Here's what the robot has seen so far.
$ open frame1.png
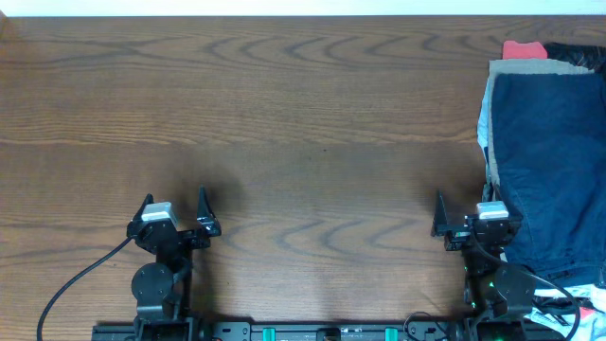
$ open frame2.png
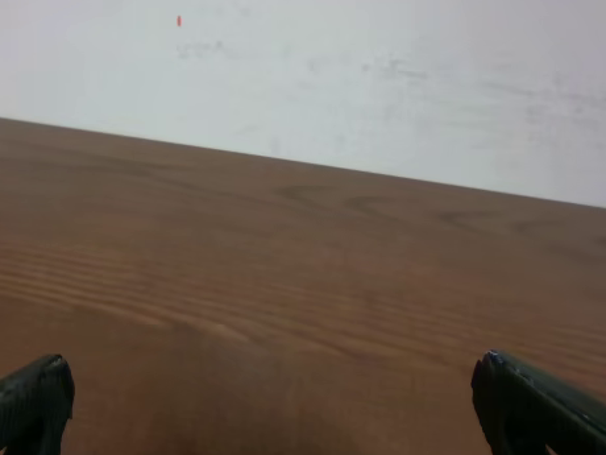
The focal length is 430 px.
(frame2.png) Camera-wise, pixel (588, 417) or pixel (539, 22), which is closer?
Pixel (588, 417).
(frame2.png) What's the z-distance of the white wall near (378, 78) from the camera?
22 in.
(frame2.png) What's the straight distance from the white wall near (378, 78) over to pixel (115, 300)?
16 in.
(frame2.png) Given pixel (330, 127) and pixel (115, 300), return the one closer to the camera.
Pixel (115, 300).
